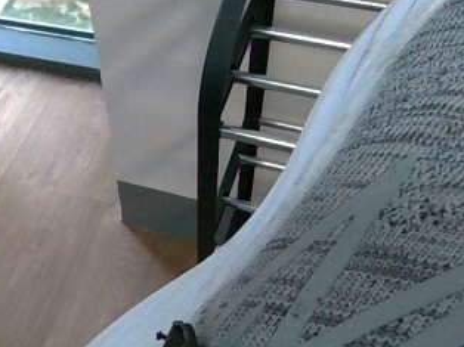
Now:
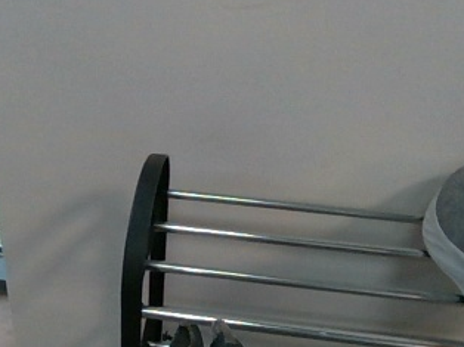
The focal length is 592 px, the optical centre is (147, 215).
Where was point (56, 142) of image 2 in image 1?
out of view
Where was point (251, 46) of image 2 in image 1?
out of view
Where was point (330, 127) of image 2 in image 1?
out of view
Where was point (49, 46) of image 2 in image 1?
out of view
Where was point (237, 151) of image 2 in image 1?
out of view
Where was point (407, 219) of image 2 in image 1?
out of view
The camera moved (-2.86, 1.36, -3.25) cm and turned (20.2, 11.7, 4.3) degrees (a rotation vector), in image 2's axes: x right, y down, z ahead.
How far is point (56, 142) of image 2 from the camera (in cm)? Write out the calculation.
In image 1: out of view, so can't triangulate
Depth ≈ 59.3 cm
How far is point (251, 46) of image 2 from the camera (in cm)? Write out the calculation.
In image 1: out of view, so can't triangulate
Depth ≈ 51.6 cm
